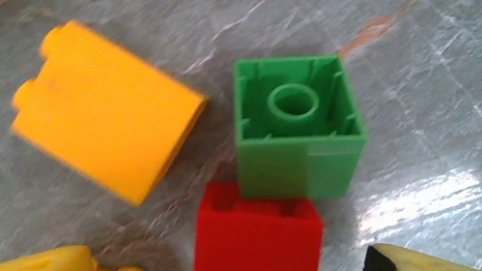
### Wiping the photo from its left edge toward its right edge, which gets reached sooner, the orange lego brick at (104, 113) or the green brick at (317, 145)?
the orange lego brick

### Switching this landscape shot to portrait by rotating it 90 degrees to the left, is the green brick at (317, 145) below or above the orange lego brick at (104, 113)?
above

